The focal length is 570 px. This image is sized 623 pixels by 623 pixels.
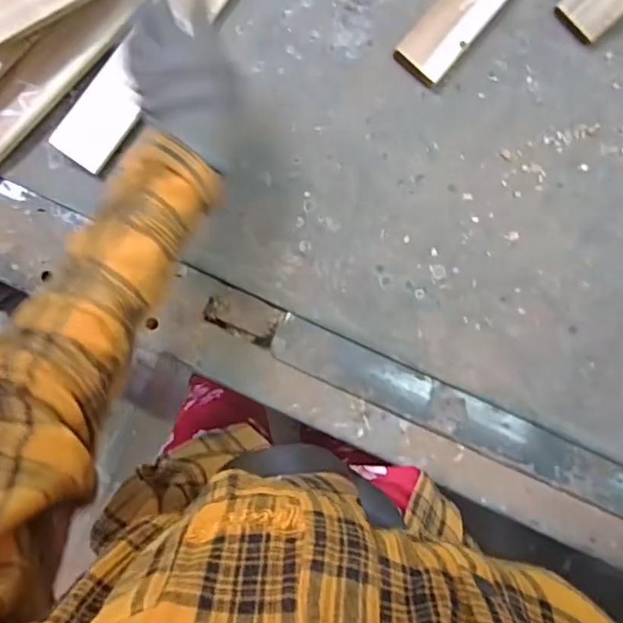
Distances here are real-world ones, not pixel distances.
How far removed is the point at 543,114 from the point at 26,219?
0.52 metres

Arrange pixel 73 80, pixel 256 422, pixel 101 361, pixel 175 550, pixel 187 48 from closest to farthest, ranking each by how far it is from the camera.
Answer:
pixel 175 550
pixel 101 361
pixel 187 48
pixel 73 80
pixel 256 422

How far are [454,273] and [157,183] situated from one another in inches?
11.80

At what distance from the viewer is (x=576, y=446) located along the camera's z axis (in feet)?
1.89

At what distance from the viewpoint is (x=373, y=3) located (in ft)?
1.76

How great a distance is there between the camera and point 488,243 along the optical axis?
55.7cm

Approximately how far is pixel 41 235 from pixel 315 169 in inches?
10.70

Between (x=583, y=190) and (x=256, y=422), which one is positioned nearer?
(x=583, y=190)

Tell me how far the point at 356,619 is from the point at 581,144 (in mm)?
507

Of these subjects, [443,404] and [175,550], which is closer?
[175,550]

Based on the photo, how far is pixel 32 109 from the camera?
527 mm

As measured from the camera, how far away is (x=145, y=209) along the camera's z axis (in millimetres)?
389

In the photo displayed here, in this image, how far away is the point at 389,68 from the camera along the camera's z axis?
1.776ft

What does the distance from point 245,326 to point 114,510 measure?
19.9 centimetres

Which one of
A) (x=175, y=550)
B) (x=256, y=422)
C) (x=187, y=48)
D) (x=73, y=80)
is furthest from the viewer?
(x=256, y=422)

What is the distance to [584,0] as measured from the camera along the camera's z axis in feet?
1.72

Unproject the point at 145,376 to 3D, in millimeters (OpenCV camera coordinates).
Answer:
(-373, 141, 1294)

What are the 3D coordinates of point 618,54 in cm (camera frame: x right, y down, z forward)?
(30.3, -25.5, 54.8)

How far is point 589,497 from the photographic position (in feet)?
1.87

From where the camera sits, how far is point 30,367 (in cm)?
32.6

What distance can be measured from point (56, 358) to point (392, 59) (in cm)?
40.9

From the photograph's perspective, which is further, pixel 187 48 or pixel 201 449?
pixel 201 449

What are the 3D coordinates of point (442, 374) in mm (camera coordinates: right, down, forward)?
(127, 59, 564)
